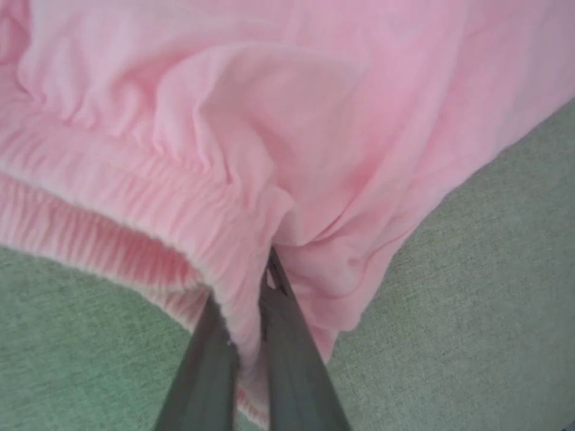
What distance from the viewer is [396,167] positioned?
11.6 centimetres

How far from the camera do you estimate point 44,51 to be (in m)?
0.076

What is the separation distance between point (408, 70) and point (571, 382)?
0.637ft

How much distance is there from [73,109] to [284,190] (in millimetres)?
69

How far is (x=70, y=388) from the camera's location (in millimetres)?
85

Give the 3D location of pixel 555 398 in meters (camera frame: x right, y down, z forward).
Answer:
(0.147, 0.100, 0.166)

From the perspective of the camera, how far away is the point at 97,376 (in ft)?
0.287

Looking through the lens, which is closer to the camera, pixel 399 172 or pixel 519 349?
pixel 399 172

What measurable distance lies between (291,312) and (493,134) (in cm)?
12.5

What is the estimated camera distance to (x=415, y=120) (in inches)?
4.68

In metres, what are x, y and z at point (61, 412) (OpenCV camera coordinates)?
(-0.070, 0.062, 0.085)

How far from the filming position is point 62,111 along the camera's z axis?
0.080 m

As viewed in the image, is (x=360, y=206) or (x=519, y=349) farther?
(x=519, y=349)

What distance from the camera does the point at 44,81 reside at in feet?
0.256

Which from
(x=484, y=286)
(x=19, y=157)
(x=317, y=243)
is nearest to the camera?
(x=19, y=157)

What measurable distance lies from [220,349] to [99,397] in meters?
0.060

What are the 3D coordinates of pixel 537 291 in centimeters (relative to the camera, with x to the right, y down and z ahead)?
(12.0, 3.6, 14.7)

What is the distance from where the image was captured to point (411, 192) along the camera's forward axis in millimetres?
123

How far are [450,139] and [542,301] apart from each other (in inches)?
3.71

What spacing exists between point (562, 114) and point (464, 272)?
10.2 centimetres

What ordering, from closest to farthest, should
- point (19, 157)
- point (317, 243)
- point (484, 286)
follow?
point (19, 157) → point (317, 243) → point (484, 286)

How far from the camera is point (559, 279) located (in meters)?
0.152
